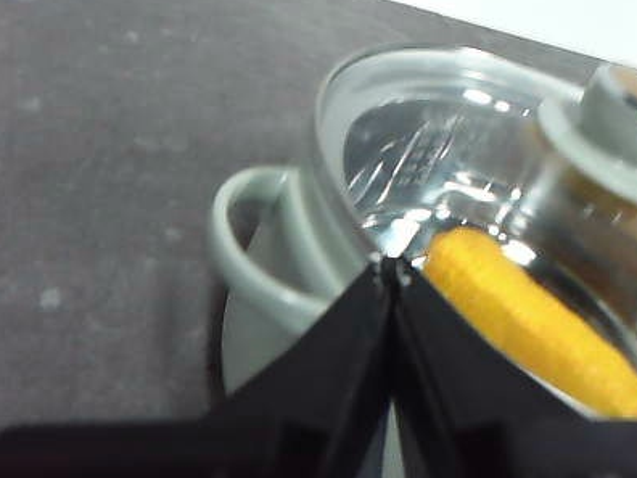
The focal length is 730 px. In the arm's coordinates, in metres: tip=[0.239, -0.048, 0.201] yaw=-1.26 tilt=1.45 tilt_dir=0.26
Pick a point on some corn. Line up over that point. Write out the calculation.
Corn: pixel (538, 329)
Going straight down, the gripper lands: below the image
Gap right in the image ≈ 0.112 m
Gap up in the image ≈ 0.138 m
Image right, in the arm's axes = (cos(yaw), sin(yaw)) = (cos(-1.26), sin(-1.26)) = (0.306, -0.952)
Image up, in the arm's axes = (-sin(yaw), cos(yaw)) = (0.952, 0.306)
Move = gap right × image right + gap up × image up = 0.112 × (0.306, -0.952) + 0.138 × (0.952, 0.306) = (0.166, -0.064) m
Goal = tip + move = (0.239, -0.048) + (0.166, -0.064) = (0.405, -0.112) m
Length of the move = √(0.166² + (-0.064)²) = 0.178 m
Already lined up (within 0.02 m)? 0.178 ≥ 0.02, so no
